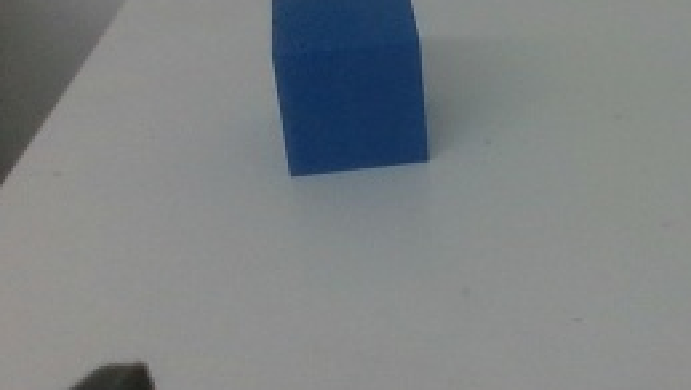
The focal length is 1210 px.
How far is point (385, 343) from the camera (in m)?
0.371
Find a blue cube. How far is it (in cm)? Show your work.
Position in the image: (345, 28)
Edge pixels: (278, 84), (419, 69)
Apparent span = sqrt((419 - 278)^2 + (84 - 69)^2) = 142 px
True span: about 5.0 cm
Depth = focal length * true span / apparent span = 1210 * 5.0 / 142 = 42.6 cm
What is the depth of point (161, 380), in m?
0.361
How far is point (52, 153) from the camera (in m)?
0.476
